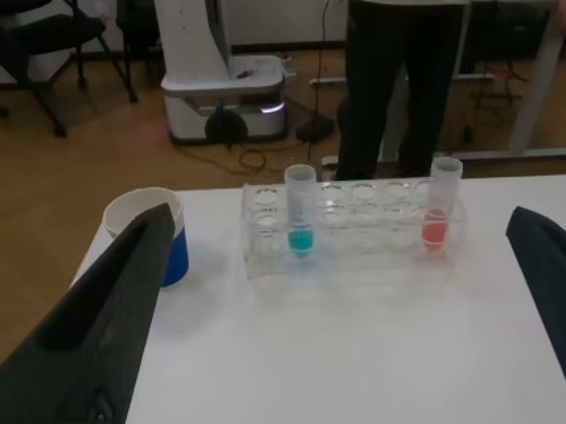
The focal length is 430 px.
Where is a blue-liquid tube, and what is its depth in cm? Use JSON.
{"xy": [302, 184], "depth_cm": 41.7}
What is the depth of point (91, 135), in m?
2.230
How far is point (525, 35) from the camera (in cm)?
291.2
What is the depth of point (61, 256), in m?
1.540
